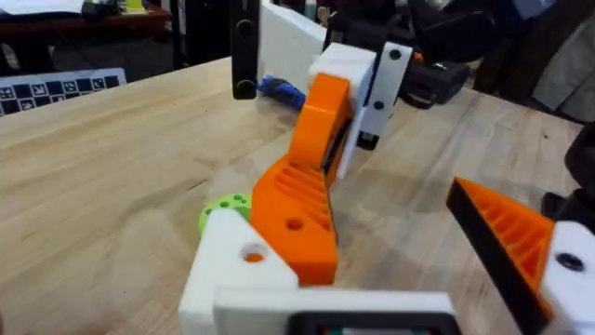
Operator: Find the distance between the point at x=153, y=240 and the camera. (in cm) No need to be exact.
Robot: I'd estimate 35 cm.
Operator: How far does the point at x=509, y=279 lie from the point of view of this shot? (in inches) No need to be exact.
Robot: That's 5 in.
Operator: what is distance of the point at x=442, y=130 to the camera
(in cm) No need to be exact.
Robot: Looks like 66 cm.
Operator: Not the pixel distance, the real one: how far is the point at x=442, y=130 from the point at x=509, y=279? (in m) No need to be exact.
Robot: Roughly 0.59 m in a straight line.
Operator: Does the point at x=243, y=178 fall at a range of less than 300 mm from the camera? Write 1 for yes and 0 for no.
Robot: 0
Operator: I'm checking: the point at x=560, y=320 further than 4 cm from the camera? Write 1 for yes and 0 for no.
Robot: 1
